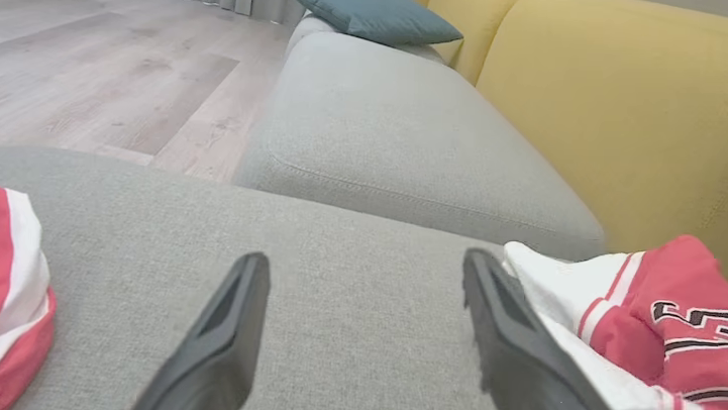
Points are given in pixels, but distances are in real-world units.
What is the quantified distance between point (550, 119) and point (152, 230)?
0.962 metres

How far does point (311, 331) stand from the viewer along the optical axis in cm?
30.0

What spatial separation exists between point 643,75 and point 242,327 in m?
0.932

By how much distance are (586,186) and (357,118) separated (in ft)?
1.455

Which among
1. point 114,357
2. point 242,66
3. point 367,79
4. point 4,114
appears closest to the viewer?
point 114,357

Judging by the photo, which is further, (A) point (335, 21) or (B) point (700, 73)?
(A) point (335, 21)

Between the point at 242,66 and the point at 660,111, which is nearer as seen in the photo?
the point at 660,111

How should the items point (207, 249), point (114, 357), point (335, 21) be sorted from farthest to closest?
1. point (335, 21)
2. point (207, 249)
3. point (114, 357)

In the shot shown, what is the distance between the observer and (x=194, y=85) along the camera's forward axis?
72.80 inches

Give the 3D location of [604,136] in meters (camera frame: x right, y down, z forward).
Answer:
(0.434, -0.123, 0.892)

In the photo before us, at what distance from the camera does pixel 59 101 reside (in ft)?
4.589

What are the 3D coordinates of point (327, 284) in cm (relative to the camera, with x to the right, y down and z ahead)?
(-2.6, 5.7, 34.8)

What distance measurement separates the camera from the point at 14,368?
0.693ft

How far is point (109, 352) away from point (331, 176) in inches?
16.64

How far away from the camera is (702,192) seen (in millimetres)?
658

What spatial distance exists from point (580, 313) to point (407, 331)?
0.126m

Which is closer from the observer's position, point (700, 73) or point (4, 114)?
point (700, 73)

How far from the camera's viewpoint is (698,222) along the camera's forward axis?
66.1 centimetres

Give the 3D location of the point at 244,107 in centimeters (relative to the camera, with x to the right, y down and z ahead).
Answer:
(-42.8, -34.9, 178.5)

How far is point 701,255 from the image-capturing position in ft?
1.130

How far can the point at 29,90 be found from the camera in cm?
141.3

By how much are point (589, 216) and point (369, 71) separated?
0.595 m

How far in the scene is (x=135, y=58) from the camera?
1952mm
